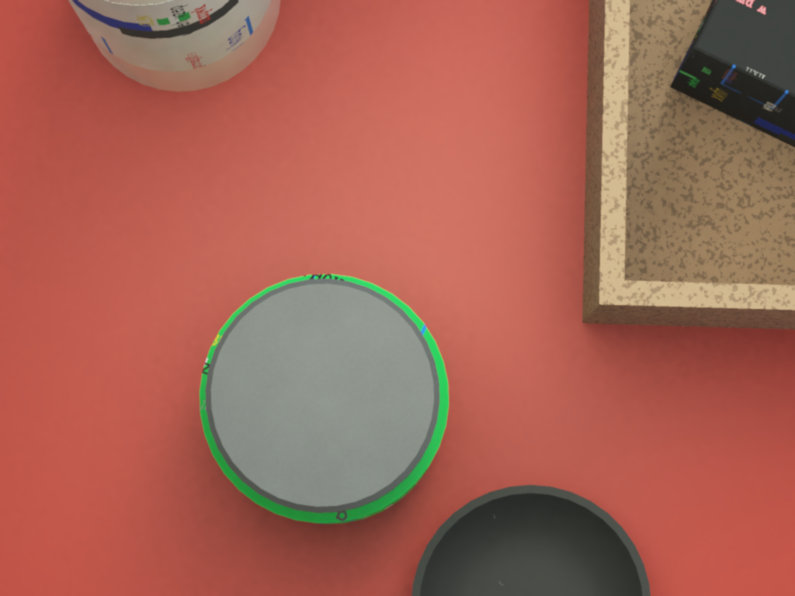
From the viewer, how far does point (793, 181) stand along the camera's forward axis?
0.906 meters

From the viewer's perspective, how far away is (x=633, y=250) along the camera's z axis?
2.963ft

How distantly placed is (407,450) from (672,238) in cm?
15.9

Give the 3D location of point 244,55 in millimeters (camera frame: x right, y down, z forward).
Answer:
(-57, -90, 894)

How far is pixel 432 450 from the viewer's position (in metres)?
0.823

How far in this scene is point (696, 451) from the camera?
899 mm

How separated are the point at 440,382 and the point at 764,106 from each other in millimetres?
159

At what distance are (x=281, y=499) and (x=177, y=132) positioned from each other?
174 millimetres

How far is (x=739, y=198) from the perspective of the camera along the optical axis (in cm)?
90.5

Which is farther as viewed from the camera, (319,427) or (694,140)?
(694,140)

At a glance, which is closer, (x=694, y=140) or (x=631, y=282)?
(x=631, y=282)

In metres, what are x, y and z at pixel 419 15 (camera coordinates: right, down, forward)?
(0.008, -0.108, 0.915)

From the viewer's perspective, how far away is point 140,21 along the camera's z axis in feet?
2.580

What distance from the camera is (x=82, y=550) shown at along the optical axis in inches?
35.24

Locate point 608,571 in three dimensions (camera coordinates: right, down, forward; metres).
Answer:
(0.078, 0.101, 0.885)

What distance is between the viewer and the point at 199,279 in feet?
2.969

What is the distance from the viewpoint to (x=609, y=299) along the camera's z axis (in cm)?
82.9

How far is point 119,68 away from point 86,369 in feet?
0.372

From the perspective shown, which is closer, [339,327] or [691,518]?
[339,327]

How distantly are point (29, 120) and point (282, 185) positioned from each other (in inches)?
3.90

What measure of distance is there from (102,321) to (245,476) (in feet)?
0.416
